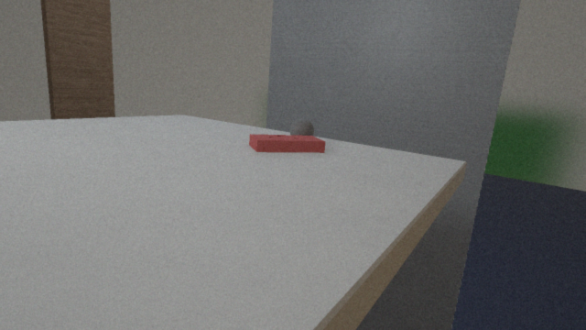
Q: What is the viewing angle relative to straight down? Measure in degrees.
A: Approximately 77 deg
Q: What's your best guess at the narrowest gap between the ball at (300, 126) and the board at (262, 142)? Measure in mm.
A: Approximately 5 mm
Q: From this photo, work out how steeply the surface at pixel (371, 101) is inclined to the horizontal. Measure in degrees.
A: Approximately 90 deg
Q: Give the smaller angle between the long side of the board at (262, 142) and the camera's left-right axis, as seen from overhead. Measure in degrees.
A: Approximately 19 deg
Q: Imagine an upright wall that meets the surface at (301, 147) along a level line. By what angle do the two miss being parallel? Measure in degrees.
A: Approximately 0 deg
